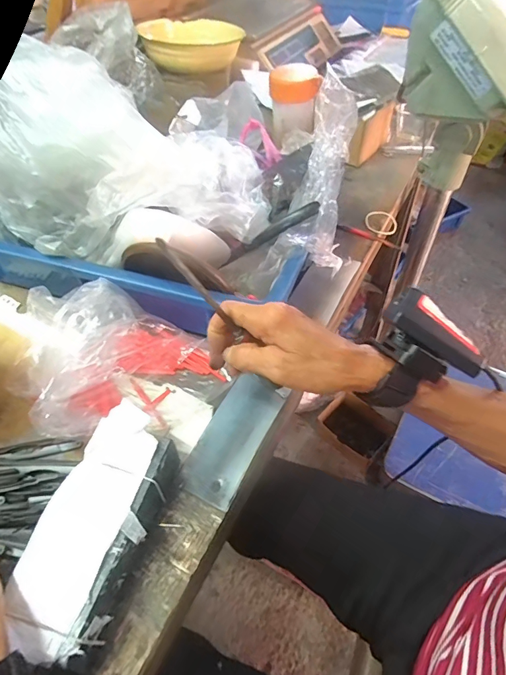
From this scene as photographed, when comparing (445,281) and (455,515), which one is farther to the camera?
(445,281)

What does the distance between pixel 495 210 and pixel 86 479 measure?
1.832m

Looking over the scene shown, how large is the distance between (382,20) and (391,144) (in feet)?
2.259

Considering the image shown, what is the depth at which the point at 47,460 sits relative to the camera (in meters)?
0.360

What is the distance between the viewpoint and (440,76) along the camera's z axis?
44.4cm

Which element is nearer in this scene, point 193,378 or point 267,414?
point 267,414

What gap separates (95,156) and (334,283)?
0.284 meters

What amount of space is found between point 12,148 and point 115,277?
0.439ft

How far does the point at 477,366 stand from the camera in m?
0.276

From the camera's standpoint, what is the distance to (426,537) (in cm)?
41.2

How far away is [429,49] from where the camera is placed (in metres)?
0.427

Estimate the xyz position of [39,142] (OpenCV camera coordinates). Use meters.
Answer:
(-0.172, -0.157, 0.335)

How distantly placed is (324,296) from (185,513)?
27.5 cm

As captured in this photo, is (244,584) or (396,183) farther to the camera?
(244,584)

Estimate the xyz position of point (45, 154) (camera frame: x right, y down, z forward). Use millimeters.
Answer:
(-171, -150, 341)

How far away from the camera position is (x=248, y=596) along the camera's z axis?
0.837 m

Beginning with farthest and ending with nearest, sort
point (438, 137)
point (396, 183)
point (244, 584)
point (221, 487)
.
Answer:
point (244, 584), point (396, 183), point (438, 137), point (221, 487)

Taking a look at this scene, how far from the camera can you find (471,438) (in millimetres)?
309

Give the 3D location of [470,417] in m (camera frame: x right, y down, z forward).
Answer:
(0.155, 0.057, 0.296)

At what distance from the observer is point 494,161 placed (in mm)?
1884

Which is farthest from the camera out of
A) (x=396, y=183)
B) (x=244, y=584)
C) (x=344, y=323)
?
(x=344, y=323)

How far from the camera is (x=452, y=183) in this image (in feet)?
1.937

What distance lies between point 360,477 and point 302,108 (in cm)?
81.2
